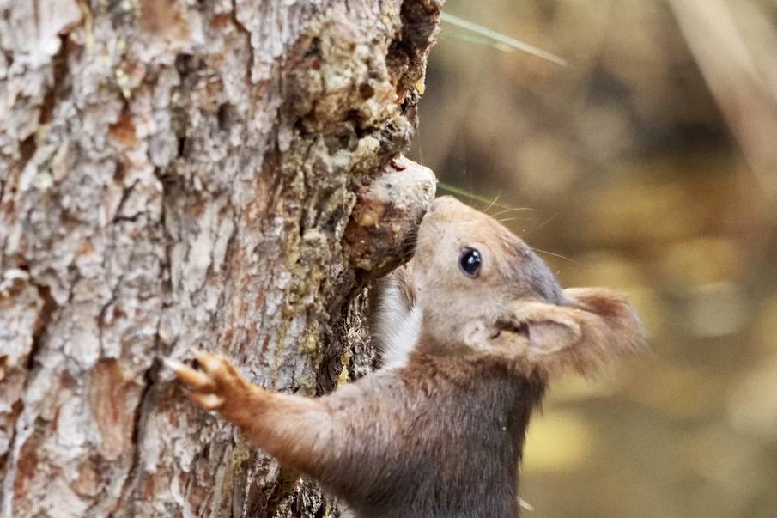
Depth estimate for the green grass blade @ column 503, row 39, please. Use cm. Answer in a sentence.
It's about 49.7cm away.
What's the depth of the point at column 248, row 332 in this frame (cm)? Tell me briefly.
Estimated at 42.2cm.
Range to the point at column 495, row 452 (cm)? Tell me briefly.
Roughly 47.2cm from the viewpoint.
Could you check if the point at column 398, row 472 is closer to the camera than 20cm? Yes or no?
No.
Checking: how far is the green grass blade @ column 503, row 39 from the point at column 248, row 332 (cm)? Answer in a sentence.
I'd say 12.0cm.
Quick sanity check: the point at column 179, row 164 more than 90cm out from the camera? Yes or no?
No.
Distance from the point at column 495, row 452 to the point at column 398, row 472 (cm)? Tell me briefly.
About 3.0cm.
